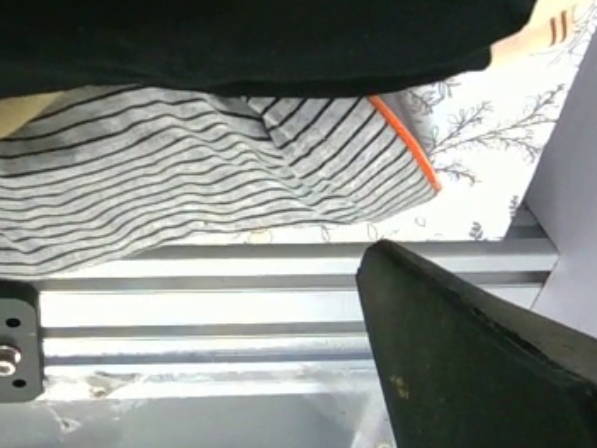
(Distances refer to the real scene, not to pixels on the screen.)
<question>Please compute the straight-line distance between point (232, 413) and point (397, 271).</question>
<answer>25.5 centimetres.</answer>
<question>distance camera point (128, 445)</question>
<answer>37.2 centimetres.</answer>
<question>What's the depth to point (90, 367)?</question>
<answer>32.6 centimetres.</answer>
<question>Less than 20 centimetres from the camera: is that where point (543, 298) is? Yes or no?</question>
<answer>No.</answer>
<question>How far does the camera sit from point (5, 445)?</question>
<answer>35.3 centimetres.</answer>
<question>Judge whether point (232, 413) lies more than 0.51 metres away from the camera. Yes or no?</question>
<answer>No.</answer>
